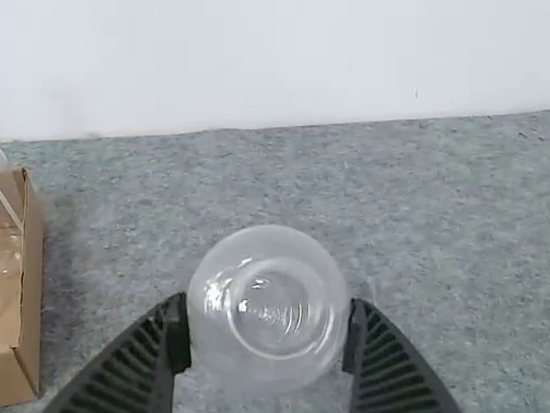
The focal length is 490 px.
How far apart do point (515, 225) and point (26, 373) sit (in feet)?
1.21

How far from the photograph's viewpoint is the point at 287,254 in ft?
0.43

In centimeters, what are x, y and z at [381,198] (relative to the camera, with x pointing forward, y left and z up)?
(42.5, -9.1, 0.7)

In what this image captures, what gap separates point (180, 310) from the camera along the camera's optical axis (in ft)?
0.41

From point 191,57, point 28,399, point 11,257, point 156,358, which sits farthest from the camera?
point 191,57

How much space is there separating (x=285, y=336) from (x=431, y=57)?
0.42 m

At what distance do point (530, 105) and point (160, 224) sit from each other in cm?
41.6

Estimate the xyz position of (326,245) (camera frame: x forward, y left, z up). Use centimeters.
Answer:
(38.1, -4.0, -3.0)

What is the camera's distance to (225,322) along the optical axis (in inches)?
4.91

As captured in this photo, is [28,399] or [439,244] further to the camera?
[439,244]

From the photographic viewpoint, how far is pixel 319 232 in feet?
1.28

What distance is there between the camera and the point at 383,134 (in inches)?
19.57

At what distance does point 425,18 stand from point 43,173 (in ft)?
1.21

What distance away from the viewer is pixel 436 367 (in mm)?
310

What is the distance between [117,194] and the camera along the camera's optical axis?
16.21 inches

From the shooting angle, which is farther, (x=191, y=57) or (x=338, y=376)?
(x=191, y=57)

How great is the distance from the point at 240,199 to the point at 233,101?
0.12m

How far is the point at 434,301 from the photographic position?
34.7 centimetres

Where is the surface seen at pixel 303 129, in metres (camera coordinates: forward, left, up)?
(0.495, -0.028, 0.077)

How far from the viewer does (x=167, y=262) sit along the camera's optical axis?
1.186ft

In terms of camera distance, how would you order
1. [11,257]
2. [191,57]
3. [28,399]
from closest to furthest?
[28,399]
[11,257]
[191,57]

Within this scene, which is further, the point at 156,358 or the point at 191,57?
the point at 191,57

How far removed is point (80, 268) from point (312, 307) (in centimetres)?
27.1
